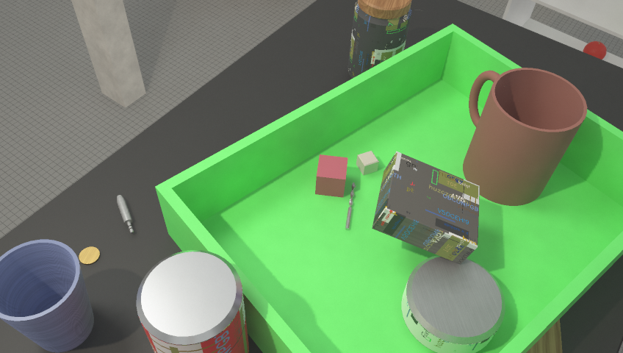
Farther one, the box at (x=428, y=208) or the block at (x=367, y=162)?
the block
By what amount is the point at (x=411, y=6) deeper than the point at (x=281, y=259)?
11.1 in
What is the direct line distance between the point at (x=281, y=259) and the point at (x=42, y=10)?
85.9 in
